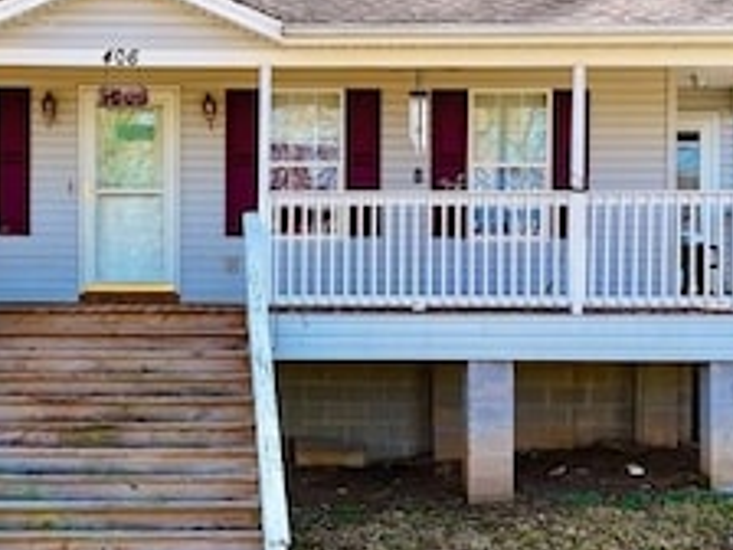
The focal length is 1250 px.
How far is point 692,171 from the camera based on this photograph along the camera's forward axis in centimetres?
1370

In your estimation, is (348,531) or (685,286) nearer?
(348,531)

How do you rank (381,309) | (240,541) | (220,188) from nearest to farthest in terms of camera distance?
(240,541) → (381,309) → (220,188)

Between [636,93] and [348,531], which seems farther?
[636,93]

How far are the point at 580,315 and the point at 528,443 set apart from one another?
8.15 ft

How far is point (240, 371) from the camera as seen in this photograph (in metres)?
10.3

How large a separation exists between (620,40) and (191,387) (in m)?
4.58

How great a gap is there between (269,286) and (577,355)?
8.62 feet

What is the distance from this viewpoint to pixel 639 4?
1139 centimetres

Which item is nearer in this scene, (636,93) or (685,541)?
(685,541)

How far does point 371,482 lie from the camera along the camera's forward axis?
38.3 feet

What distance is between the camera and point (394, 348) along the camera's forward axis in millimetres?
10541

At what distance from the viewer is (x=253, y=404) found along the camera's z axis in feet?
32.2

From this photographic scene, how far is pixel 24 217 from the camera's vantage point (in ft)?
39.8

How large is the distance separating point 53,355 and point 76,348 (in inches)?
8.4

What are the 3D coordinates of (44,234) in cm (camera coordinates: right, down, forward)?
(-321, -41, 1218)

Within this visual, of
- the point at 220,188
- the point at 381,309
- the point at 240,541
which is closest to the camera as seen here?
the point at 240,541

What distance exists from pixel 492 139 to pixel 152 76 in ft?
11.3

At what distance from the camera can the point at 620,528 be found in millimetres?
10008

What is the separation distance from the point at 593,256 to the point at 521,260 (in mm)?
710

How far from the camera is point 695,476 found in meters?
11.8

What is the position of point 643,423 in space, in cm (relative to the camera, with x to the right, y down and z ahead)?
(272, 149, 1300)

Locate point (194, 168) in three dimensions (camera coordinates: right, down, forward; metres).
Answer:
(-1.73, -1.07, 12.46)
